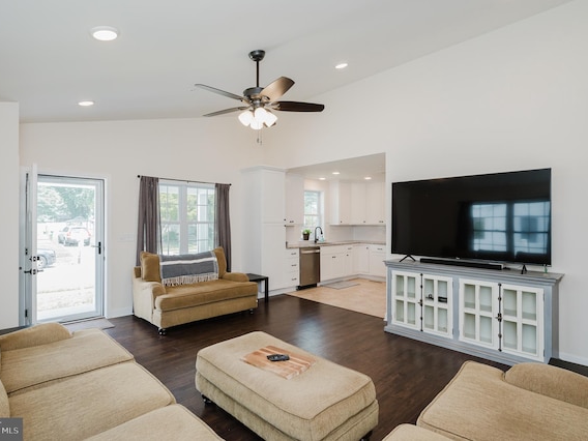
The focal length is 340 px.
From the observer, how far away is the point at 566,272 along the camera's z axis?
3534 millimetres

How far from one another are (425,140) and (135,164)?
14.2 feet

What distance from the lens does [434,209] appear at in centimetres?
428

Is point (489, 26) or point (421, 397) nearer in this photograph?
point (421, 397)

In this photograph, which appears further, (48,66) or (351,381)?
(48,66)

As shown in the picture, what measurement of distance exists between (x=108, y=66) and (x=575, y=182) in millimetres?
4605

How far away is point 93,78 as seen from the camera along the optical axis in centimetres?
309

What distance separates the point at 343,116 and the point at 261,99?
8.48 ft

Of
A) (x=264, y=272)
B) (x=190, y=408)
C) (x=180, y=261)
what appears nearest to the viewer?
(x=190, y=408)

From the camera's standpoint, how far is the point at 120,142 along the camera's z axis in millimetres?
5079

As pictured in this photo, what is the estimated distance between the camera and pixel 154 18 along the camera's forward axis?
7.48ft

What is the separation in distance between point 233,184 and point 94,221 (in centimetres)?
251

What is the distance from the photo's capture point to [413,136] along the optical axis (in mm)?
4681

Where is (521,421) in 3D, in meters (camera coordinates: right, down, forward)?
(1.11, 0.99, 1.69)

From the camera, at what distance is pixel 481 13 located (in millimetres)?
3502

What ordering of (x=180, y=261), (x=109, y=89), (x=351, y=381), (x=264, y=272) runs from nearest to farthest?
(x=351, y=381), (x=109, y=89), (x=180, y=261), (x=264, y=272)

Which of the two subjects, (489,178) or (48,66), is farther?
(489,178)

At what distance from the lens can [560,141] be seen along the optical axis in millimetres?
3580

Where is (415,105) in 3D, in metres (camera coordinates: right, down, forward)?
(1.65, -1.57, 4.65)

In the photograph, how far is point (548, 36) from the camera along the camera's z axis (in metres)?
3.63

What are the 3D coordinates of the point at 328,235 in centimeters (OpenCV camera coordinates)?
(86, 38, 845)

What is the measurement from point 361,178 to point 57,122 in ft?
20.0

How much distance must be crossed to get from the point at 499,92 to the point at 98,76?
14.0 ft
